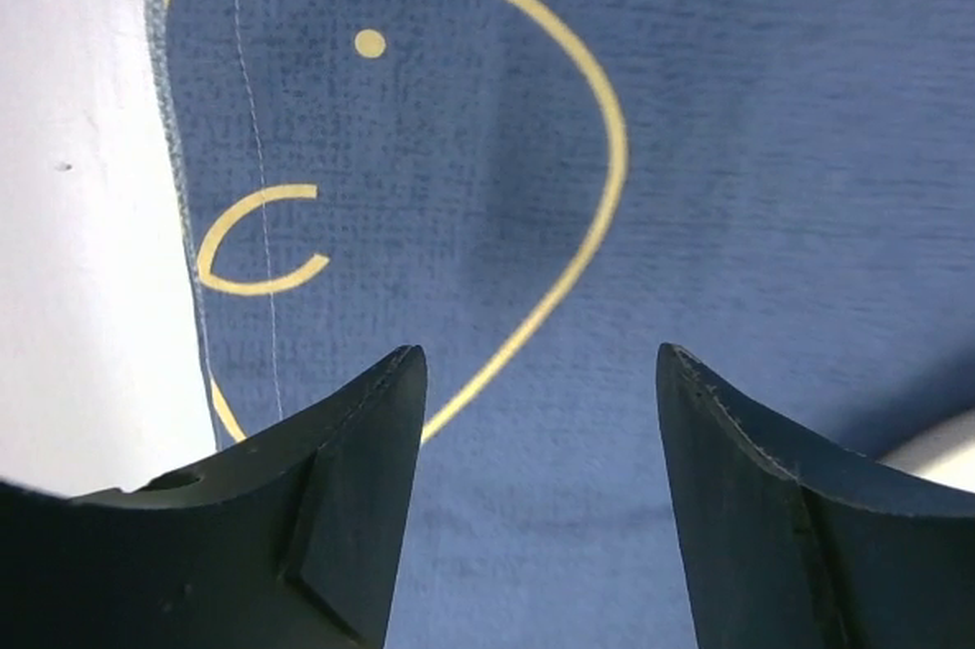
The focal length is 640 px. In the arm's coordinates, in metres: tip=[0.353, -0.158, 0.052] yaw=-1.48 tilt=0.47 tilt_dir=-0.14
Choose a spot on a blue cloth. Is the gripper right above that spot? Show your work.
Blue cloth: at (824, 58)
Going straight down, the gripper lands at: (526, 303)
Error right in the image: about 0.074 m
Error up in the image: about 0.065 m
Image right, in the arm's axes = (cos(yaw), sin(yaw)) = (cos(-1.48), sin(-1.48)) = (0.091, -0.996)
Image up, in the arm's axes = (-sin(yaw), cos(yaw)) = (0.996, 0.091)
Move = error right * image right + error up * image up = 0.074 * (0.091, -0.996) + 0.065 * (0.996, 0.091) = (0.071, -0.068) m
New position = tip + move = (0.353, -0.158) + (0.071, -0.068) = (0.424, -0.226) m
Length of the move = sqrt(0.071^2 + (-0.068)^2) = 0.098 m
Lined up (within 0.02 m)? 0.098 >= 0.02, so no
